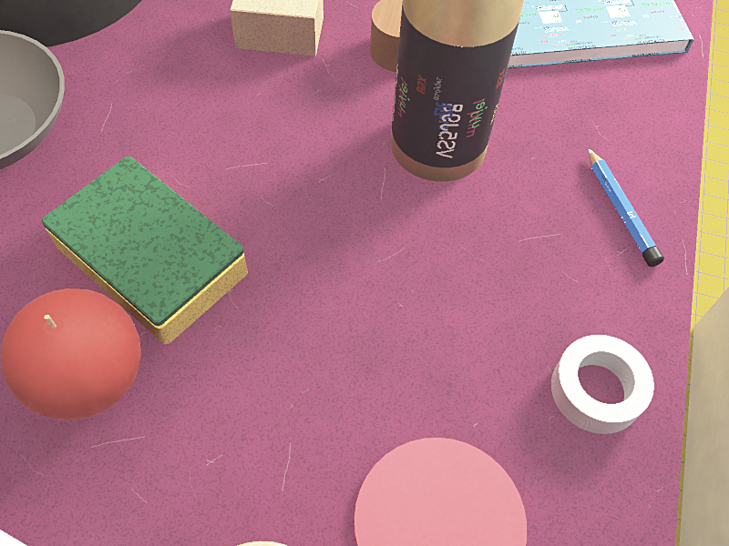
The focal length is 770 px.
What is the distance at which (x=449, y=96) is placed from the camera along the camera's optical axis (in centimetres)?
45.3

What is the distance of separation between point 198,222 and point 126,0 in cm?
23.3

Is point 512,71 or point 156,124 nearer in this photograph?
point 156,124

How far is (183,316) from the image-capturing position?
1.463 ft

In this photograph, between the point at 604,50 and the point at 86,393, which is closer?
the point at 86,393

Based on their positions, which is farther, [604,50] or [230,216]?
[604,50]

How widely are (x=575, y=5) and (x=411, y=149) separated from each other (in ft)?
0.670

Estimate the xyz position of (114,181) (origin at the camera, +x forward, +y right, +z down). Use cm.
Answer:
(47.7, -15.5, -5.7)

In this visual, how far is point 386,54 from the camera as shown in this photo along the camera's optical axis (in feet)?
1.843

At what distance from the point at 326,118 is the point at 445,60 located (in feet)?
0.455

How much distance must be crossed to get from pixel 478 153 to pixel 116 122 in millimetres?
253

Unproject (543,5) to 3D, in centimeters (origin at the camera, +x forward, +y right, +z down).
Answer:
(59.6, 13.9, -20.8)

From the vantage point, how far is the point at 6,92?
0.546 metres

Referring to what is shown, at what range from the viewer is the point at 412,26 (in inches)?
16.84

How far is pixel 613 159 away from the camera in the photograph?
53.6 centimetres

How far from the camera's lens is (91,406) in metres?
0.397

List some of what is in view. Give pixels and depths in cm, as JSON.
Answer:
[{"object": "box", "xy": [277, 25], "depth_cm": 55.8}, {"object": "sponge", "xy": [147, 247], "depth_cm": 45.2}, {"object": "pencil", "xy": [626, 211], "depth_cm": 50.1}]

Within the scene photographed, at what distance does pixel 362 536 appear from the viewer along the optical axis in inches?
15.64
